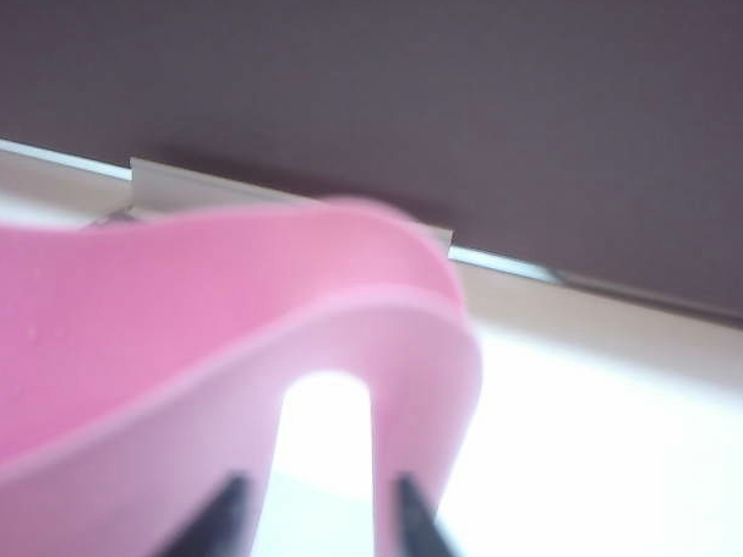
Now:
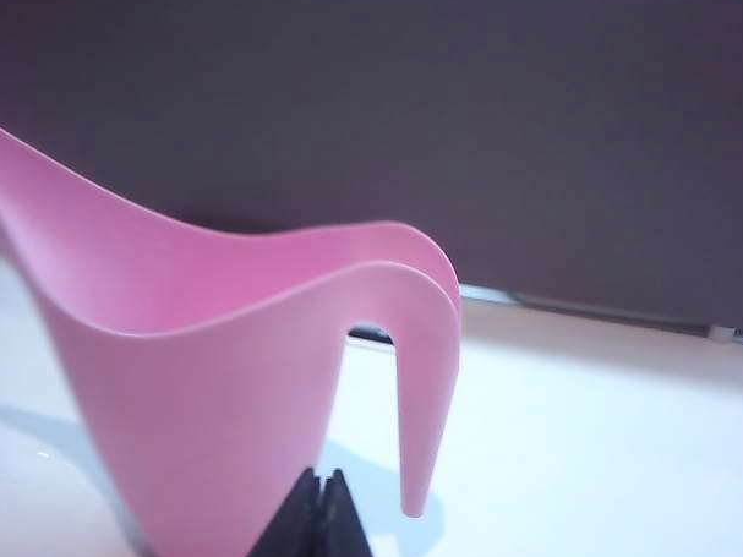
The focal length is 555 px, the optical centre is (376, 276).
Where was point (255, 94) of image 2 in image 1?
[245, 2]
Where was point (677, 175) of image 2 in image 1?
out of view
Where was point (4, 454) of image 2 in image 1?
out of view
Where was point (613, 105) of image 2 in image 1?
[718, 35]
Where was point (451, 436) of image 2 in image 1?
[458, 468]
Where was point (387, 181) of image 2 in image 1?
[407, 123]
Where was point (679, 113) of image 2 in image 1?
out of view
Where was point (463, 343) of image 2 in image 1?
[486, 333]
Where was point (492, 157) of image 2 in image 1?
[544, 98]
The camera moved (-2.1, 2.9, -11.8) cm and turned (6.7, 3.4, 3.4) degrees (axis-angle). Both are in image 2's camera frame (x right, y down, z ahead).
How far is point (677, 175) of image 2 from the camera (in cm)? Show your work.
In image 1: out of view, so can't triangulate
Depth by eye ≈ 56.4 cm
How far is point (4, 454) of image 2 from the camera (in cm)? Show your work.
In image 1: out of view, so can't triangulate
Depth by eye ≈ 42.7 cm
